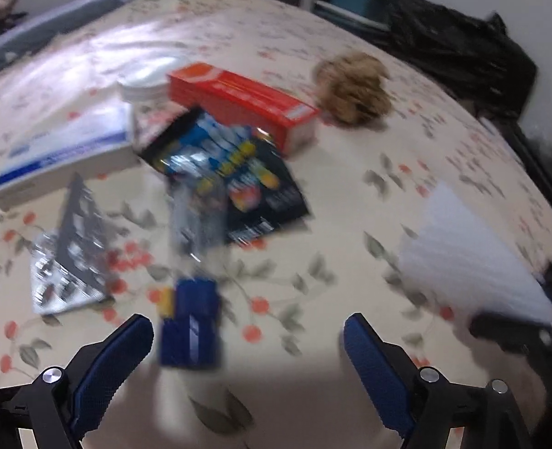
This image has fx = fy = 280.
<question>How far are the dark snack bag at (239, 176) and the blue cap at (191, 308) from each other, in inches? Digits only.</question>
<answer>3.2</answer>
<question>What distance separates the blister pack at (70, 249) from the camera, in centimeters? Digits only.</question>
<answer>10.1</answer>
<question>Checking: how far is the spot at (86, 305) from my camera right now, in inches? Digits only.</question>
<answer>4.7</answer>
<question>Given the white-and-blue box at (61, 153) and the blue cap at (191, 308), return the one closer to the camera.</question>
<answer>blue cap</answer>
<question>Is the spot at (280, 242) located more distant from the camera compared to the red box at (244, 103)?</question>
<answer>no</answer>
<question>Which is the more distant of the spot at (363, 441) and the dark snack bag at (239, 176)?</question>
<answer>dark snack bag at (239, 176)</answer>
